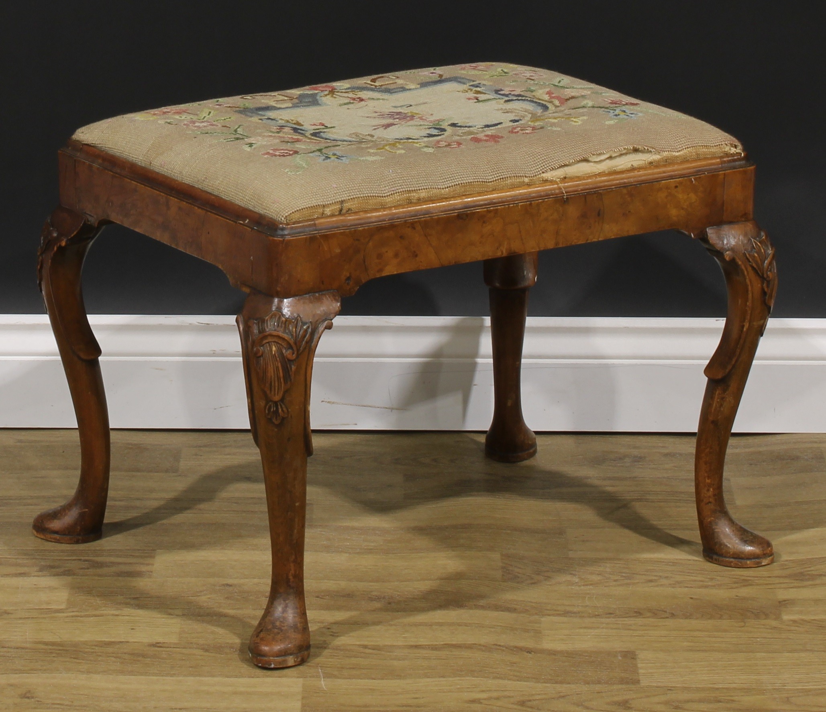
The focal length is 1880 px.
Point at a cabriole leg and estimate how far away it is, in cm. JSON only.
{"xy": [284, 453], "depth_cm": 159.8}
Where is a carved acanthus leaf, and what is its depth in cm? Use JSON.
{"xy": [277, 356], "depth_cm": 154.9}
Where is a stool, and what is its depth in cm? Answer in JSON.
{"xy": [392, 219], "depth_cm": 155.2}
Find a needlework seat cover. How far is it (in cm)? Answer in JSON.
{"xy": [400, 136], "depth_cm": 164.7}
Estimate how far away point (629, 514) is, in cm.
196.4
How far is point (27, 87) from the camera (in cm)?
208.3
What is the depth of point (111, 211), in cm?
168.1
